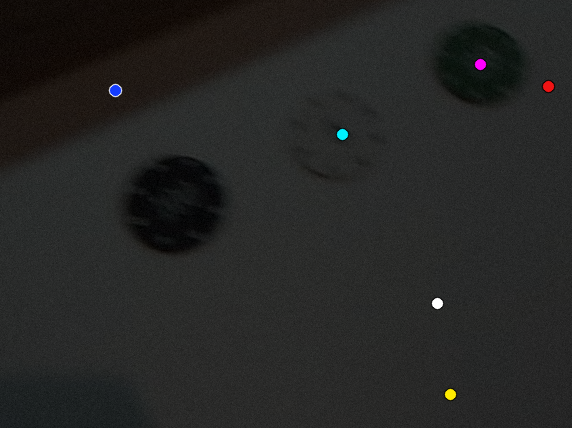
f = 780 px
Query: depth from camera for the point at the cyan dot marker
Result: The point at the cyan dot marker sits about 31.1 centimetres away.
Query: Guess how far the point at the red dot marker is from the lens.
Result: Its depth is about 33.2 centimetres.
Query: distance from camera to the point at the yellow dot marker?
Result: The point at the yellow dot marker sits about 28.3 centimetres away.
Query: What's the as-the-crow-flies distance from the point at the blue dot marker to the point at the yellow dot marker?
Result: ~16.9 centimetres
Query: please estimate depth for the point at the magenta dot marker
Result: Its depth is about 33.0 centimetres.
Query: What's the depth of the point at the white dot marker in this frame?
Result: Around 29.3 centimetres.
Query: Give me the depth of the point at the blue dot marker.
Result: Maybe 30.4 centimetres.
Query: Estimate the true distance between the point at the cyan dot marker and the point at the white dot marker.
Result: My estimate is 7.4 centimetres.
